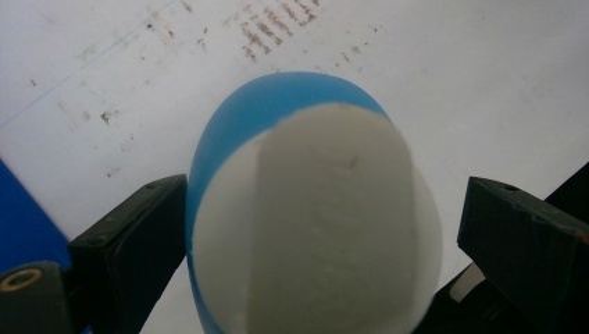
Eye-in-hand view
Give the depth of the spot at pixel (421, 152) relative to the camera. (Unit: mm) Reply in plain English. Somewhere near 235 millimeters.
What's the distance from my viewpoint to the spot at pixel (86, 192), in mm? Reply in plain English. Roughly 219 millimeters.
Pick the farther one: the spot at pixel (527, 221) or the spot at pixel (306, 59). Reply in plain English. The spot at pixel (306, 59), I'd say.
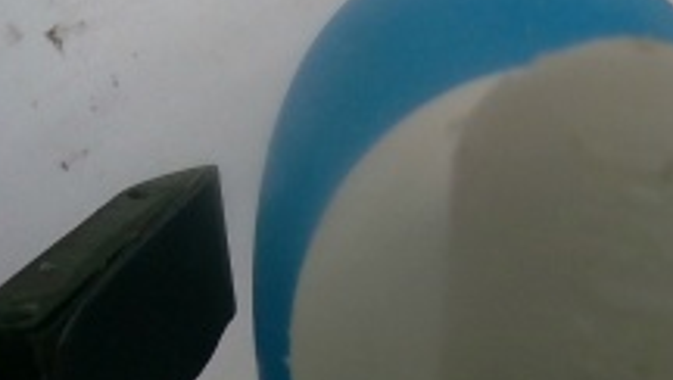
Give the depth of the spot at pixel (241, 179) relative to the camera. (Unit: mm) Reply in plain English. Somewhere near 234 millimeters.
What's the distance from my viewpoint to the spot at pixel (294, 48), in mm? Reply in plain English. Roughly 230 millimeters.
Pick the farther one: the spot at pixel (581, 123) or the spot at pixel (35, 188). Reply in plain English. The spot at pixel (35, 188), I'd say.
